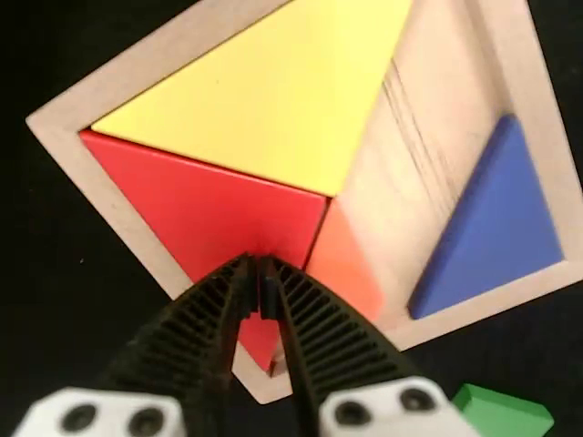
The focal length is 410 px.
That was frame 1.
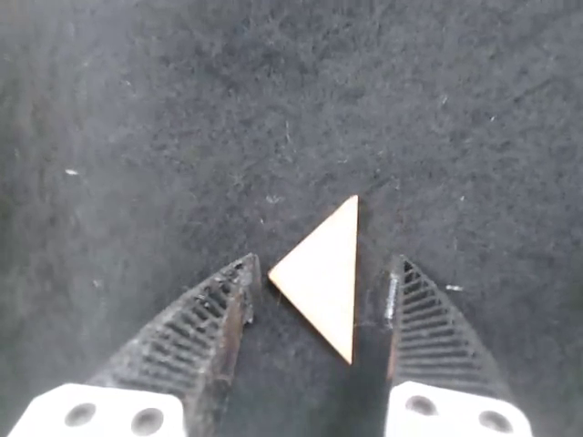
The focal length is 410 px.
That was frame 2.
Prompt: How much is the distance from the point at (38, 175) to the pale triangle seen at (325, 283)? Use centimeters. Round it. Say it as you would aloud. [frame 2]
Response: nine centimetres

